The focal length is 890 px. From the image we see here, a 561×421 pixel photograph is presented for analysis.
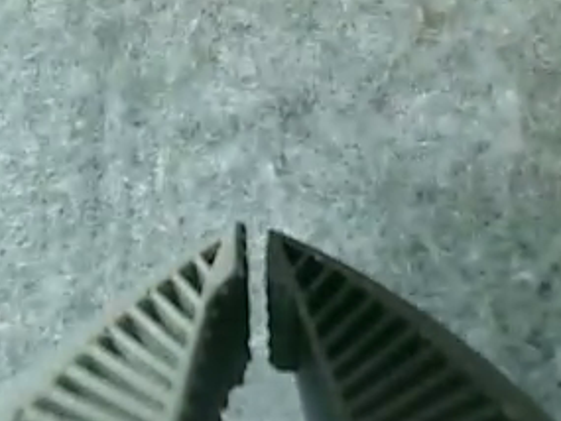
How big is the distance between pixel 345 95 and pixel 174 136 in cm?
3.6

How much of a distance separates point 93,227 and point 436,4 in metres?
0.081

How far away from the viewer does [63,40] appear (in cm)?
19.0

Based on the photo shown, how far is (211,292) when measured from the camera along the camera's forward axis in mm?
115

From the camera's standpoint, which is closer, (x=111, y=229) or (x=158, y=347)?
(x=158, y=347)

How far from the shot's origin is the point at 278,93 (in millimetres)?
176

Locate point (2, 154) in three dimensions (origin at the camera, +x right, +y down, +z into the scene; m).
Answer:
(-0.058, -0.012, 0.188)

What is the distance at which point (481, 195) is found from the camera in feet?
0.532

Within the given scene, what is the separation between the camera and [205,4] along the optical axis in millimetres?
183

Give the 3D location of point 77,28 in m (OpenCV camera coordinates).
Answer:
(-0.044, -0.039, 0.190)

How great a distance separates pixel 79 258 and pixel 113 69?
0.039 metres

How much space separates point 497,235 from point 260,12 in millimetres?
66

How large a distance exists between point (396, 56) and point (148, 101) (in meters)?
0.052

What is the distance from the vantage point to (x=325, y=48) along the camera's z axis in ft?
0.575

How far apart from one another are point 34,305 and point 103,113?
0.132 feet

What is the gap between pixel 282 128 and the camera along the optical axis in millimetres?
174

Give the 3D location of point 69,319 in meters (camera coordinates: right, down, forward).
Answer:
(-0.040, 0.021, 0.177)

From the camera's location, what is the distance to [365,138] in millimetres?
169

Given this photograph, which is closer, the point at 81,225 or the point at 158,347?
the point at 158,347

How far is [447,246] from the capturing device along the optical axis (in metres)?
0.162
